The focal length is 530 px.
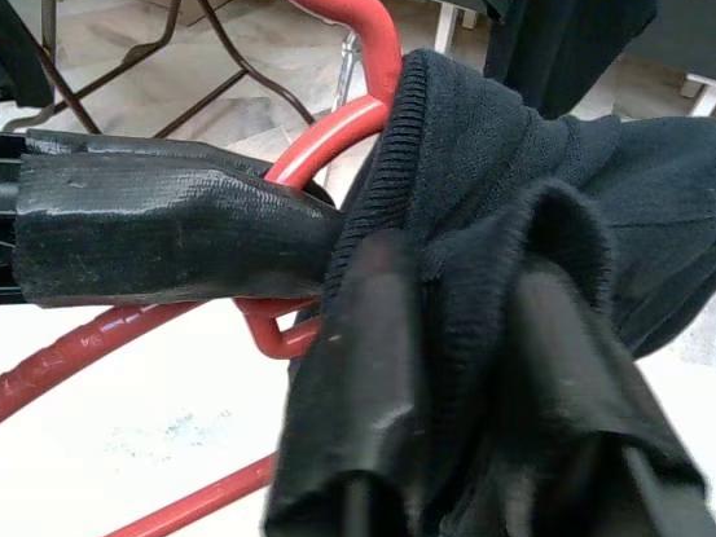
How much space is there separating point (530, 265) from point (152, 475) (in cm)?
84.3

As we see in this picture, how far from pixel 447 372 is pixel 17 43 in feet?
2.244

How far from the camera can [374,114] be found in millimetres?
94

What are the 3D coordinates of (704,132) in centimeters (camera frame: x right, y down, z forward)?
(8.0, -3.1, 11.7)

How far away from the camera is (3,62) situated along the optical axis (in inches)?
22.41

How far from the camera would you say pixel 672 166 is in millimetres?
112

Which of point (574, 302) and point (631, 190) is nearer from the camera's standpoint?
point (574, 302)

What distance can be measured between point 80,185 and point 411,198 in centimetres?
5.1

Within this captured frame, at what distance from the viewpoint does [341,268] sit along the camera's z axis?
89 millimetres

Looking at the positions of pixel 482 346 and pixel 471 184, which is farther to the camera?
pixel 471 184

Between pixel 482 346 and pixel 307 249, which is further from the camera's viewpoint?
pixel 307 249

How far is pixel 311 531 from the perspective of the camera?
0.203 ft

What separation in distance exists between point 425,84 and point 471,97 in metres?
0.011

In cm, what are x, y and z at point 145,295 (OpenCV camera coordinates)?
(-3.4, 0.4, 8.3)

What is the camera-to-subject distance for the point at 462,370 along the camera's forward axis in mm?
67

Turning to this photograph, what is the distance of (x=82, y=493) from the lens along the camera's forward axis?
767mm

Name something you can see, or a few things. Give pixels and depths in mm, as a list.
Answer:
- garment (541, 155): 105 mm

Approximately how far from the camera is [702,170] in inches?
4.39
